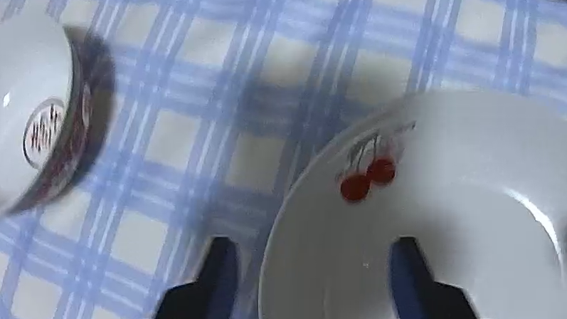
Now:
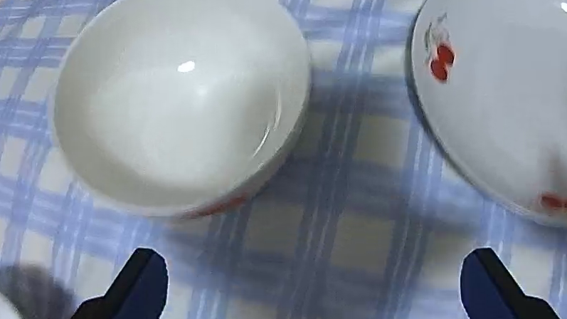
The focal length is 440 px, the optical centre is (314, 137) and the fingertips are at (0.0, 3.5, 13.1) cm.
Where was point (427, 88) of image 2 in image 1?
out of view
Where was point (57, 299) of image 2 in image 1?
[93, 55]
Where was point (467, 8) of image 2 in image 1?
out of view
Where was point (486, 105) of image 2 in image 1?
out of view
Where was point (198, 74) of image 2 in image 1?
out of view
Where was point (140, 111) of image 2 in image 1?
out of view
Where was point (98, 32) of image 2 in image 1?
out of view
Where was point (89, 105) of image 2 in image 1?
out of view
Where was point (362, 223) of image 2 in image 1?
out of view
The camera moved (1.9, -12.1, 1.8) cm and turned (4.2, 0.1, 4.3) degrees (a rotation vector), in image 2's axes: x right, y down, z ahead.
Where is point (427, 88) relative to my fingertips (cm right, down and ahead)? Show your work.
In image 1: out of view, so can't triangulate
Estimated depth ≈ 23.0 cm
Right of the camera ≈ 6.1 cm
Down from the camera ≈ -2.6 cm
Offset = (right, down, depth) - fingertips = (6.1, -2.6, 23.0) - (0.0, 3.5, 13.1) = (6.1, -6.1, 9.9) cm
Between the fingers? no
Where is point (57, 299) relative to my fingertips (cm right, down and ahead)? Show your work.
In image 1: (93, 55)
Lens distortion: too large to triangulate
Estimated depth ≈ 21.7 cm
Right of the camera ≈ -15.4 cm
Down from the camera ≈ 9.7 cm
Offset = (right, down, depth) - fingertips = (-15.4, 9.7, 21.7) - (0.0, 3.5, 13.1) = (-15.4, 6.2, 8.6) cm
Between the fingers? no
